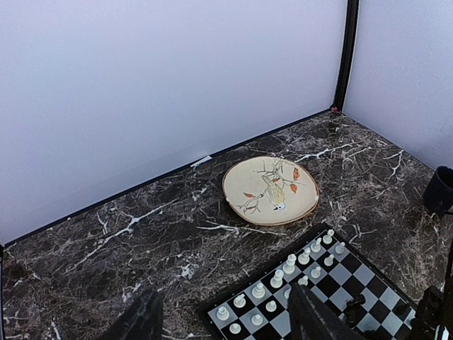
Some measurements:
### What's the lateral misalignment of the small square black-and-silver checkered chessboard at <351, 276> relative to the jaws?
8.4 inches to the right

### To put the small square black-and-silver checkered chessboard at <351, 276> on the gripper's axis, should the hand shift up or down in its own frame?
down

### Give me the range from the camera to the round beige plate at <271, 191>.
19.7 inches

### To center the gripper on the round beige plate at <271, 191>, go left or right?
right

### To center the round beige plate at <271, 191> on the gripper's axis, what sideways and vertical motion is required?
4.0 inches to the right, then 6.1 inches down

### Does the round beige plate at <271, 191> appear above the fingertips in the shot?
yes

